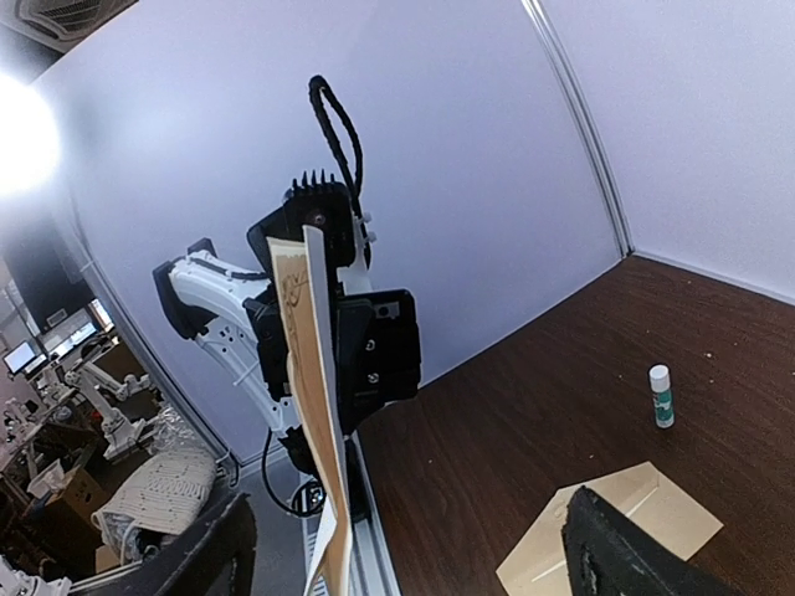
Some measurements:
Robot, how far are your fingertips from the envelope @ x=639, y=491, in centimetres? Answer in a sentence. The separation between the fingertips and the envelope @ x=639, y=491 measures 43.4 centimetres.
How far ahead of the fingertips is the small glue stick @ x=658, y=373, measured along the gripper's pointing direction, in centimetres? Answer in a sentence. Counting only the direction the gripper points, the small glue stick @ x=658, y=373 is ahead of the jaw tips by 28.9 centimetres.
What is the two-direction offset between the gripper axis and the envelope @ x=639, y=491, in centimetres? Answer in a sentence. To center the envelope @ x=639, y=491 on the tool axis, the gripper moves 26.5 centimetres right and 27.4 centimetres down.
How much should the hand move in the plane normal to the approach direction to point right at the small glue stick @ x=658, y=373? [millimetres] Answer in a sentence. To line the gripper up with the small glue stick @ x=658, y=373 in its own frame, it should move 294 millimetres right and 165 millimetres down.
